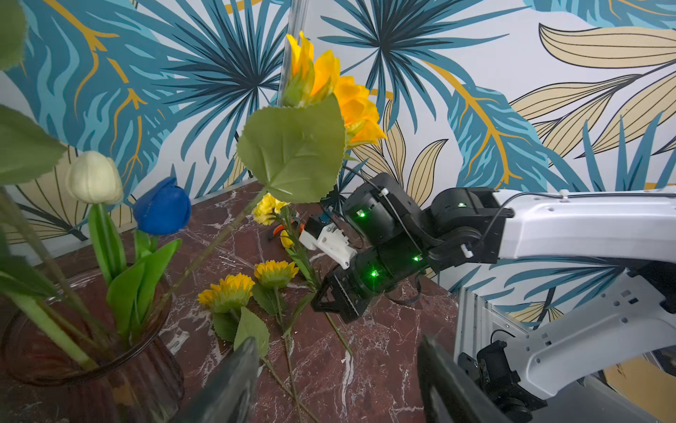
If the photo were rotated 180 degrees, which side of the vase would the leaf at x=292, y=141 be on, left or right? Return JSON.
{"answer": "left"}
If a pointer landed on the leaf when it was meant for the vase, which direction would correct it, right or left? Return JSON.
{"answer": "left"}
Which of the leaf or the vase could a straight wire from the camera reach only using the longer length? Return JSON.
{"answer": "the vase"}
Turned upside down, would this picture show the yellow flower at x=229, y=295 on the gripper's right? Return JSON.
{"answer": "yes"}
